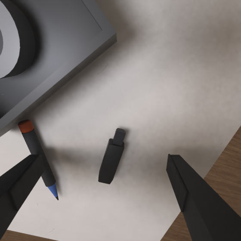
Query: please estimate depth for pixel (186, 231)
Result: About 1493 millimeters from the camera.
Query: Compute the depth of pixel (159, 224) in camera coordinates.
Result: About 184 millimeters.
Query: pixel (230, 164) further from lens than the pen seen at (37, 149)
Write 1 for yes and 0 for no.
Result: 1
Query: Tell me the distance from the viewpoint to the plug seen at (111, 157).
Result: The camera is 137 millimeters from the plug seen at (111, 157).
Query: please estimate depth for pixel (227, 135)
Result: Looks like 143 millimeters.
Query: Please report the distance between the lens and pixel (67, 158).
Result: Around 149 millimeters.
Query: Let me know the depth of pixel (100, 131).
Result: About 140 millimeters from the camera.
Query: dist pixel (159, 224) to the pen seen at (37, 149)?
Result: roughly 154 millimeters
